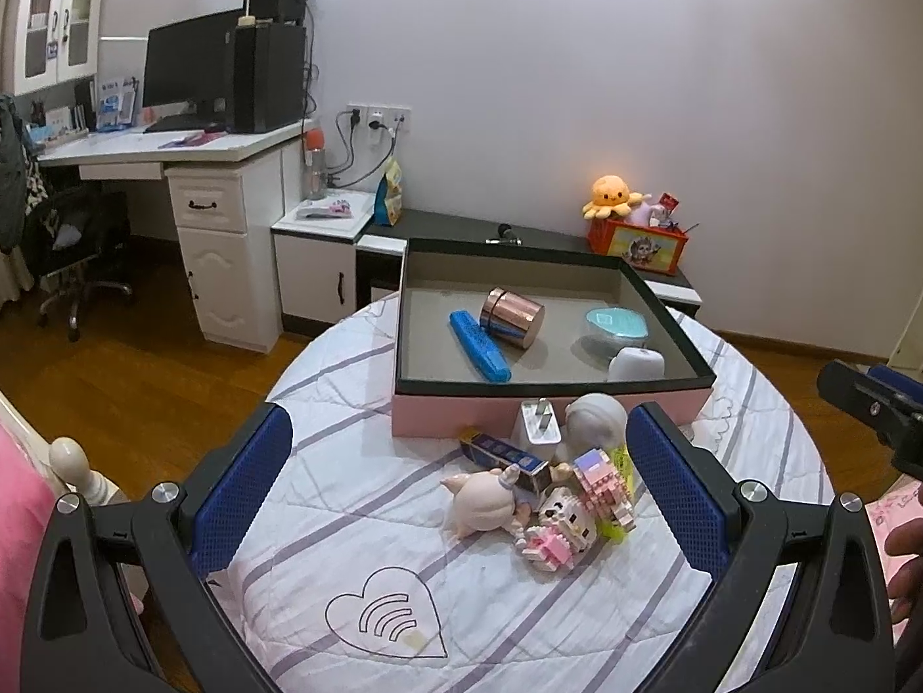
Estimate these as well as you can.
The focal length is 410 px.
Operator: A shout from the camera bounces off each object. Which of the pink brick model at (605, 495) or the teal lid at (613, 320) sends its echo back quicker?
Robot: the pink brick model
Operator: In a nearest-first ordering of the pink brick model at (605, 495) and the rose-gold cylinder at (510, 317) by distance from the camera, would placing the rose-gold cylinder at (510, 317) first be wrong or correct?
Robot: wrong
